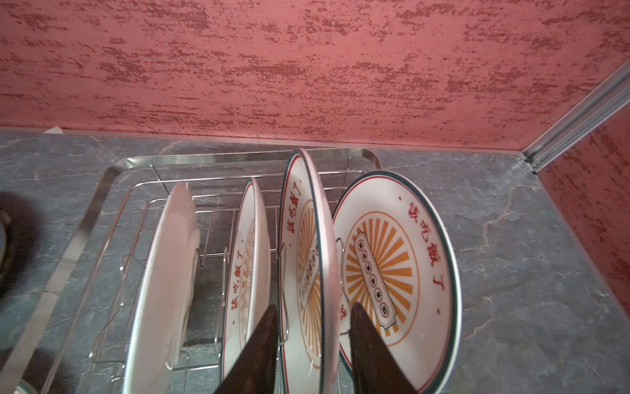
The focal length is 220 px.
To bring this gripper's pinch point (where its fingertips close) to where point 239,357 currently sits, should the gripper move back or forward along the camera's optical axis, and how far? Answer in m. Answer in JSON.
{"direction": "back", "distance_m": 0.026}

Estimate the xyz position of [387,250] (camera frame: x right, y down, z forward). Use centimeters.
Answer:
(7.0, 5.0, 20.2)

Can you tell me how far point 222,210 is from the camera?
0.342 meters

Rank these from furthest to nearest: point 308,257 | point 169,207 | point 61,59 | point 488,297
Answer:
1. point 61,59
2. point 488,297
3. point 308,257
4. point 169,207

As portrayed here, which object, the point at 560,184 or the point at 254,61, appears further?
the point at 560,184

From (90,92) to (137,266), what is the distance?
0.991 ft

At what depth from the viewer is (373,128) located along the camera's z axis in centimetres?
42.7

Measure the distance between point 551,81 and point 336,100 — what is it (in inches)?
13.43

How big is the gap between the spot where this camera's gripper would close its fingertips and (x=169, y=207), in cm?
11.5

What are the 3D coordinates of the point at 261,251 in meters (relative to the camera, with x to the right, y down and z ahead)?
(-0.032, 0.036, 0.142)

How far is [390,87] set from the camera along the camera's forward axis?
358mm

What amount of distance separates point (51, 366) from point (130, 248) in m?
0.128

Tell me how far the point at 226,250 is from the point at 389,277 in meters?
0.220

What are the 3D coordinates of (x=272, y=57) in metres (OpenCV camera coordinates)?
(-0.056, -0.183, 0.323)

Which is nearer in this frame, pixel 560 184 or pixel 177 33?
pixel 177 33

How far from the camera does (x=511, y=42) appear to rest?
0.306m

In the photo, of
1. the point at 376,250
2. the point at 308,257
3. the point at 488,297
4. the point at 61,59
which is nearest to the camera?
the point at 308,257

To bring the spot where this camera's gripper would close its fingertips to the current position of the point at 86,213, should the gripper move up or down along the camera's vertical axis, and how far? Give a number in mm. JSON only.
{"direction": "up", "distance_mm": 31}

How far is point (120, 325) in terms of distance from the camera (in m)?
0.260

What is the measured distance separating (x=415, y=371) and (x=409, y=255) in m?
0.074

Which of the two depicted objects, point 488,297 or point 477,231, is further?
point 477,231

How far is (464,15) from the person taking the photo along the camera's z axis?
28.0 centimetres

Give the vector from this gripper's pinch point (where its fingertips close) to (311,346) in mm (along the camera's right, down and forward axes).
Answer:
(2, 52, 62)

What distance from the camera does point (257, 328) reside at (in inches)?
3.13

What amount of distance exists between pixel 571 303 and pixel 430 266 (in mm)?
311

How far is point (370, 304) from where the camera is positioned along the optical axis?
216 mm

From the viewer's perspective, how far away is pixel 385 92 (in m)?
0.365
